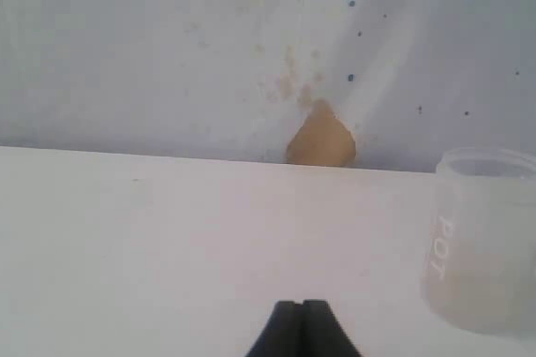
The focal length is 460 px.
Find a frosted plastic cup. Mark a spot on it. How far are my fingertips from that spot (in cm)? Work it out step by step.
Where the fingertips would meet: at (299, 326), depth ~ 12.0 cm
Frosted plastic cup: at (498, 196), depth ~ 33.4 cm
Forward = object depth - fingertip depth = 33.4 - 12.0 = 21.4 cm
Right of the fingertips ~ 14.5 cm
Down from the fingertips ~ -3.7 cm
Distance = sqrt(forward**2 + right**2 + down**2) = sqrt(21.4**2 + 14.5**2 + (-3.7)**2) = 26.1 cm
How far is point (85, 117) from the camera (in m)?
0.761
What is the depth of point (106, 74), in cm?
72.3
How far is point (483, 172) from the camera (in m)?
0.403
